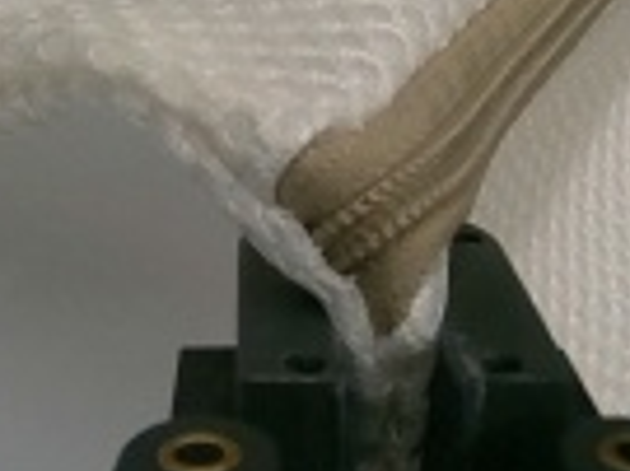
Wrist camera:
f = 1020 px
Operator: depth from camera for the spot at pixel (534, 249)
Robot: 139 millimetres from the camera.
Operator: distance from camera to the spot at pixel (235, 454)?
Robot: Roughly 70 millimetres from the viewpoint.
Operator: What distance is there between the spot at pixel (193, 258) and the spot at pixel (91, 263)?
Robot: Best guess: 17 millimetres.
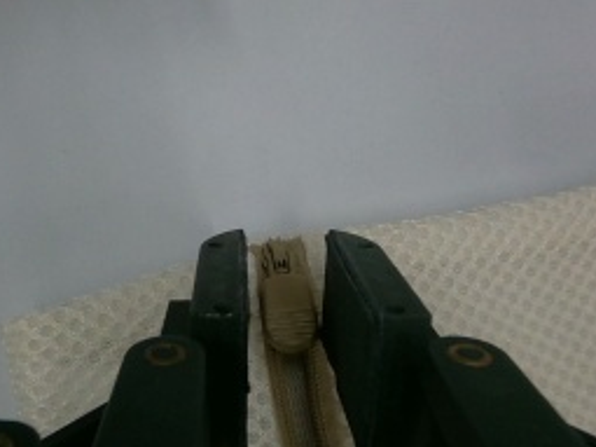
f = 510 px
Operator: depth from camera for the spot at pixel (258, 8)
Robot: 142 millimetres from the camera.
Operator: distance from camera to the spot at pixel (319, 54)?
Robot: Roughly 141 millimetres from the viewpoint.
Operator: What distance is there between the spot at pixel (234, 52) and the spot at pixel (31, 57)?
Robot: Best guess: 55 millimetres.
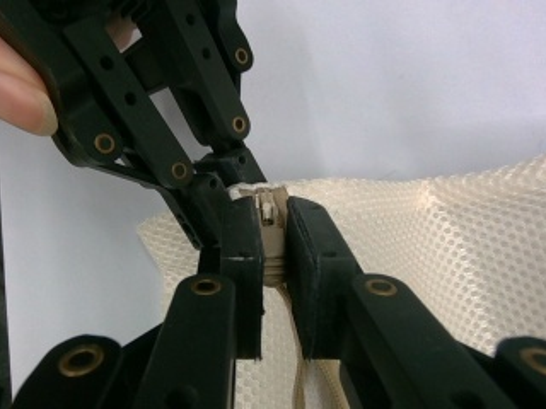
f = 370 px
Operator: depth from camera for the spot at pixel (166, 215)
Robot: 159 millimetres from the camera.
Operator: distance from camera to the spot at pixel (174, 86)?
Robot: Roughly 124 millimetres from the viewpoint.
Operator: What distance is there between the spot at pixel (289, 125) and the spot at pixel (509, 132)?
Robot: Best guess: 107 millimetres.
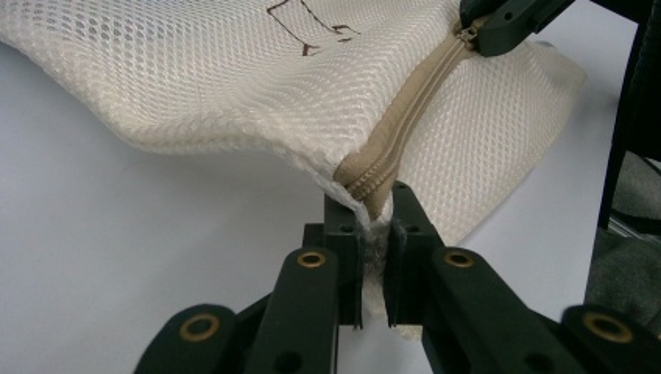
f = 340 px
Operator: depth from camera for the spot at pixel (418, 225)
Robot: 78 millimetres from the camera.
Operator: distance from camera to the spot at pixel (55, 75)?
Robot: Roughly 111 millimetres from the viewpoint.
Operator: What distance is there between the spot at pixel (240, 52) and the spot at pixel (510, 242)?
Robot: Best guess: 173 millimetres.
